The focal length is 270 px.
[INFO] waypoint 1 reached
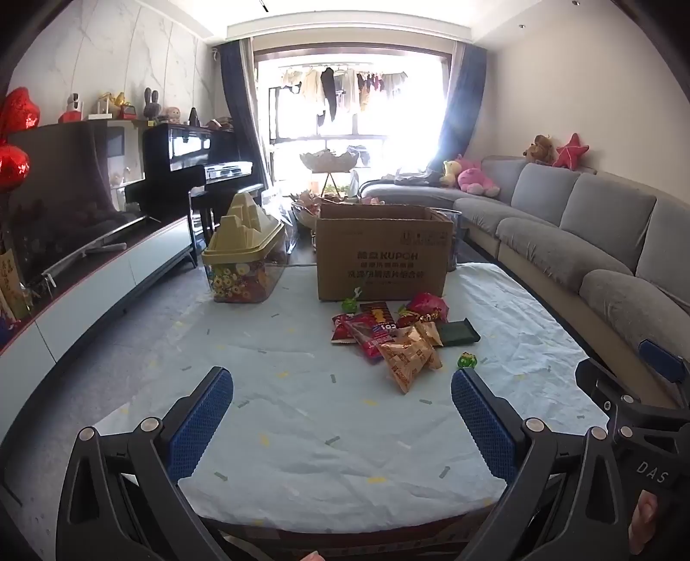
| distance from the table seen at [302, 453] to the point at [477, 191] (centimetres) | 251.9 |
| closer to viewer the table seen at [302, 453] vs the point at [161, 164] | table seen at [302, 453] |
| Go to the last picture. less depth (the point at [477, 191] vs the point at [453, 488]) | point at [453, 488] |
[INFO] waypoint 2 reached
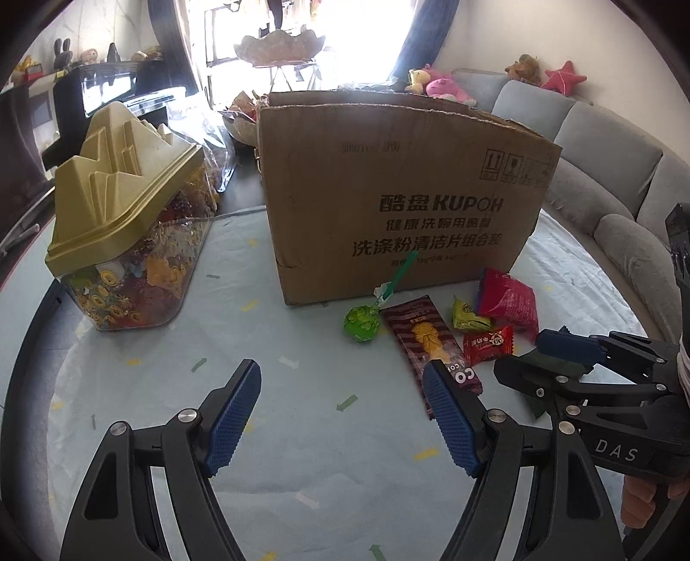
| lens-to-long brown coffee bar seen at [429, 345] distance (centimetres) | 18.1 |
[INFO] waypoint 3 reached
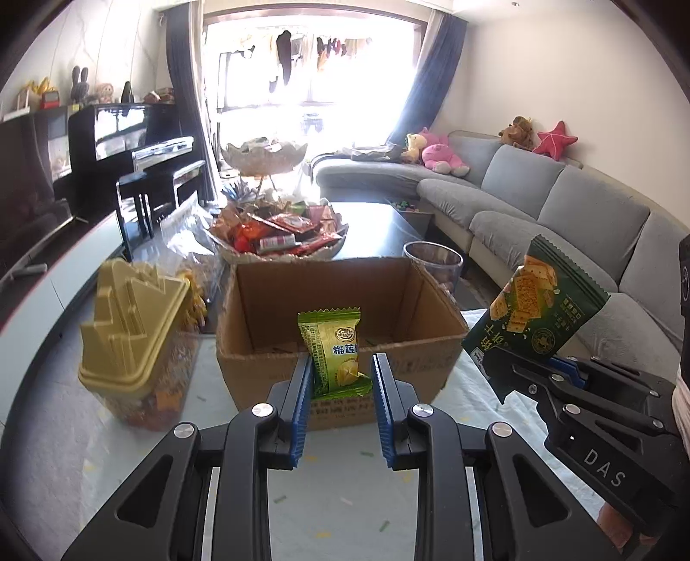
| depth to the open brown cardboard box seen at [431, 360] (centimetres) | 23.7 |
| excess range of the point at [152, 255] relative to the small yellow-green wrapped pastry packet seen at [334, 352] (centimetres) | 140.0 |
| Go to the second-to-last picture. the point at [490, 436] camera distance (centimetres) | 6.4 |
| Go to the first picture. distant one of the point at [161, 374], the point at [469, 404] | point at [161, 374] |
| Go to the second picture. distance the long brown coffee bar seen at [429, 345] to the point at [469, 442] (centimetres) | 12.0 |
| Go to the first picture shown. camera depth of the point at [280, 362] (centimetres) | 33.8 |
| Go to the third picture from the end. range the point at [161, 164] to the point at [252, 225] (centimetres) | 161.5 |
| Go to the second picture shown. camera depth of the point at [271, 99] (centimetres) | 19.9 |
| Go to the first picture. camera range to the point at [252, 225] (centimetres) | 47.7 |
